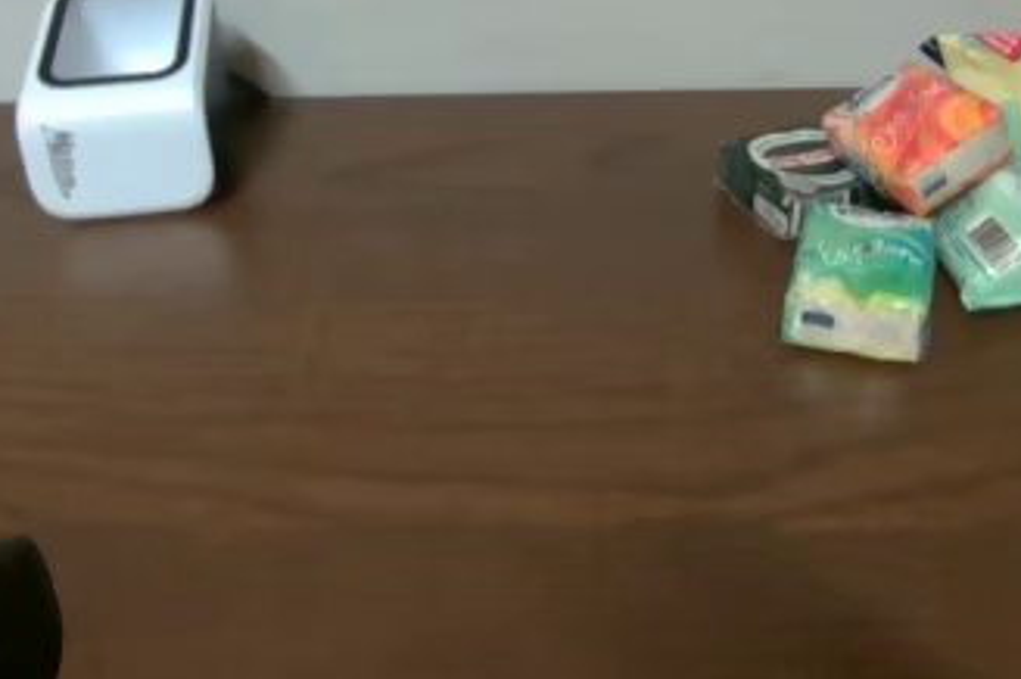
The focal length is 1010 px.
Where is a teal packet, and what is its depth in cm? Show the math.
Location: (860, 281)
Edges: (796, 270), (928, 292)
Size in pixels = √((928 - 796)² + (292 - 270)²) = 134 px
Actual size ≈ 4.9 cm
Distance = focal length · actual size / size in pixels = 1010 · 4.9 / 134 = 36.9 cm
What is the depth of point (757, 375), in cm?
37.9
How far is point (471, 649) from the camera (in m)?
0.281
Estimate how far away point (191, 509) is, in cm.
33.1
